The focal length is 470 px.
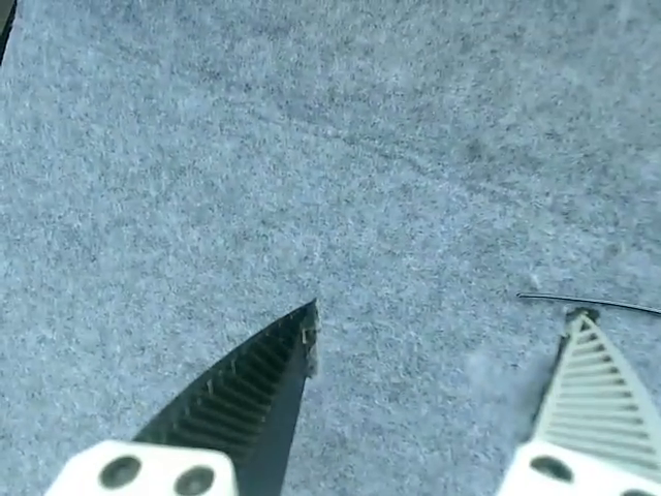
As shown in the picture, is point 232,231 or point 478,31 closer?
point 478,31

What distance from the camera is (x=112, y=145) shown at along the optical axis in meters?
0.23

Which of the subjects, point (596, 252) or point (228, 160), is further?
point (228, 160)

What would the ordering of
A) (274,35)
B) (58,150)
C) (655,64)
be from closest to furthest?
(655,64), (274,35), (58,150)

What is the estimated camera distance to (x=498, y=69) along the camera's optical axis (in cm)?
18.2

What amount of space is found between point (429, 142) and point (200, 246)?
4.50 inches

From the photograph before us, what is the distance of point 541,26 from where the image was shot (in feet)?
0.58

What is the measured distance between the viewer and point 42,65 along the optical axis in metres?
0.25

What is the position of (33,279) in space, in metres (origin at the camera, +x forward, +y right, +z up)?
(0.250, -0.159, -0.017)

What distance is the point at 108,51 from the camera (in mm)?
234

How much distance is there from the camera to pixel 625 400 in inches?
3.39

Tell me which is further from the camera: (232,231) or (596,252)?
(232,231)

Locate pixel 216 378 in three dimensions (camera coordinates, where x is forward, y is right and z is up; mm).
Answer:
(102, -25, -29)

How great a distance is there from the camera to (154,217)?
0.23 metres

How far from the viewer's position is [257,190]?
212mm

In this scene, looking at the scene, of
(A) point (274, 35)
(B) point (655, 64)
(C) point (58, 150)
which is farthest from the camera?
(C) point (58, 150)

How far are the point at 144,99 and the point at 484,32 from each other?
15.8cm

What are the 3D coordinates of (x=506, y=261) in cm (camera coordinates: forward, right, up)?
(18.2, 6.9, -0.6)

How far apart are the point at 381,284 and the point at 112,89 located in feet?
0.54

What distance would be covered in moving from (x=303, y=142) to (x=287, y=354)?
0.12 m

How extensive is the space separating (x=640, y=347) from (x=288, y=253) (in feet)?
0.46

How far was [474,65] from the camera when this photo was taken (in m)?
0.18

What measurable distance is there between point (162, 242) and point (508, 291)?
0.16 m
